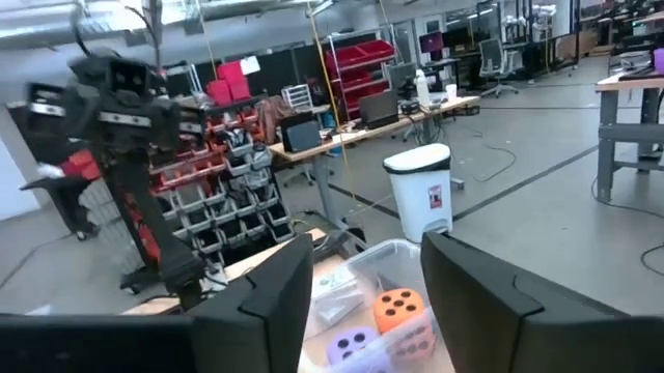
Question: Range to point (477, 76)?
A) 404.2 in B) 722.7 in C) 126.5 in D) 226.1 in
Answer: D)

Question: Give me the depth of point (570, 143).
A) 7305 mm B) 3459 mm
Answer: B)

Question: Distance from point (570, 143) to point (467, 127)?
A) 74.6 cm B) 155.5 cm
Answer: B)

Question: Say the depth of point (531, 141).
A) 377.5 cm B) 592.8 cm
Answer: A)

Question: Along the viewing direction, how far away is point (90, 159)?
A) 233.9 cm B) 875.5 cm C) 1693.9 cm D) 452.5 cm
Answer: A)

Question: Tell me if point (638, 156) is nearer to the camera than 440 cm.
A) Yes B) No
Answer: A)

